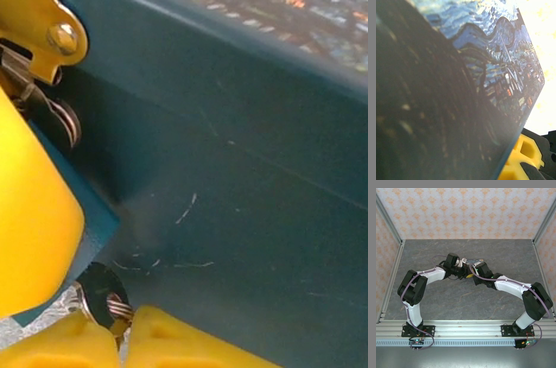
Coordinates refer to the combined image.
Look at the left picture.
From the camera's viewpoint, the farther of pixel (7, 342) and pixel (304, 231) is pixel (7, 342).
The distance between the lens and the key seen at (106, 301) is 0.098 m.
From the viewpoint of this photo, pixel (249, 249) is 0.090 m away.
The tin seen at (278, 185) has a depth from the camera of 0.074 m.
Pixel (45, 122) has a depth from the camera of 0.082 m.
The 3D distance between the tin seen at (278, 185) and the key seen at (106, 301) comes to 0.046 m.
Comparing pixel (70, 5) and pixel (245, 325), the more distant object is pixel (245, 325).
